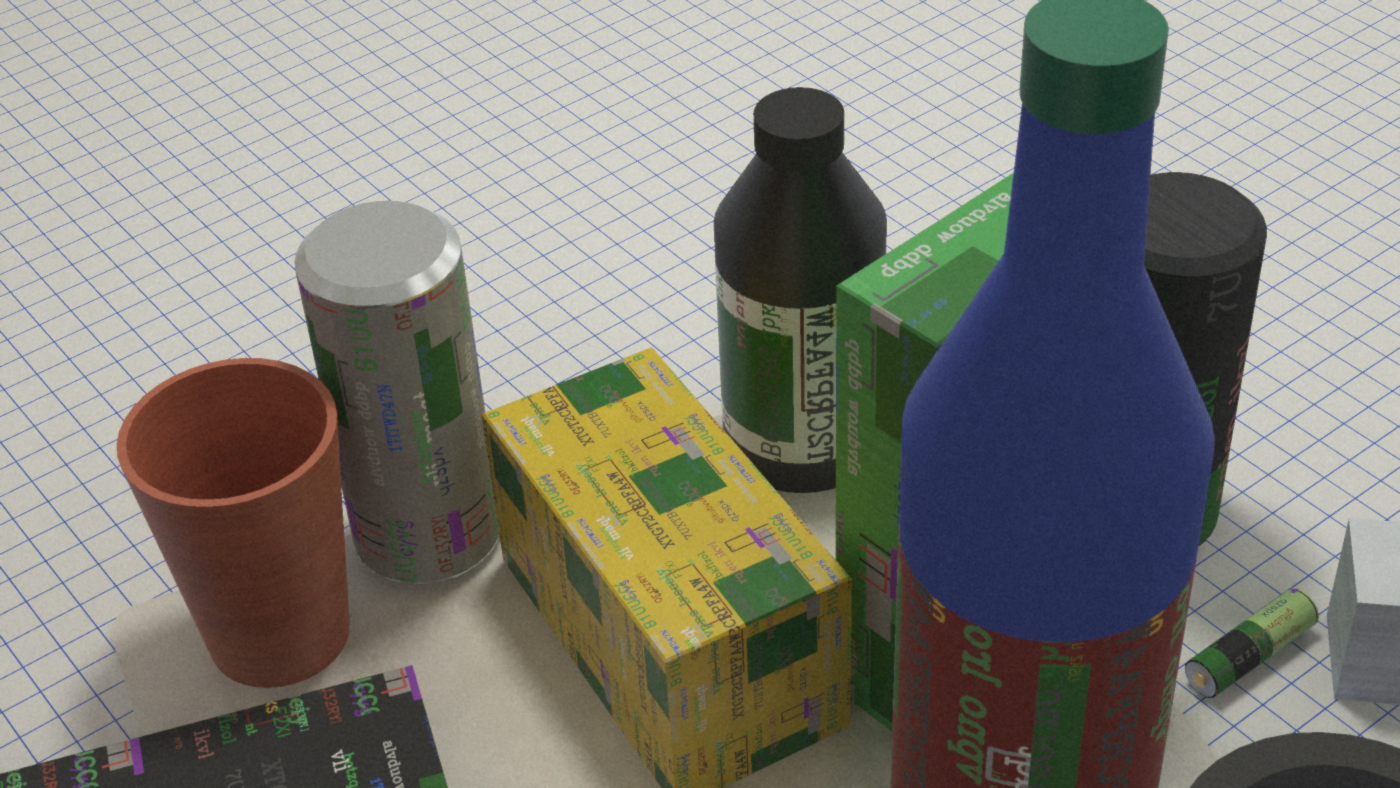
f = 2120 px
- Between the cup at pixel <256, 543> and the bottle at pixel <1055, 454>, which is further from where the shot was taken?
(a) the cup
(b) the bottle
- (a) the cup
- Between pixel <1162, 356> and the battery at pixel <1251, 643>, which is further from where the shot was taken?
(a) pixel <1162, 356>
(b) the battery at pixel <1251, 643>
- (b) the battery at pixel <1251, 643>
- Distance from pixel <1162, 356> to the battery at pixel <1251, 643>?
(a) 46.8 centimeters
(b) 11.8 centimeters
(c) 23.5 centimeters
- (c) 23.5 centimeters
- Compute the depth of pixel <178, 473> in camera coordinates.
(a) 46.5 centimeters
(b) 30.8 centimeters
(c) 105.5 centimeters
(d) 70.0 centimeters
- (d) 70.0 centimeters
- Length of the straight line joining the bottle at pixel <1055, 454> and the cup at pixel <256, 543>?
(a) 28.0 centimeters
(b) 229.3 centimeters
(c) 113.8 centimeters
(d) 56.4 centimeters
- (a) 28.0 centimeters
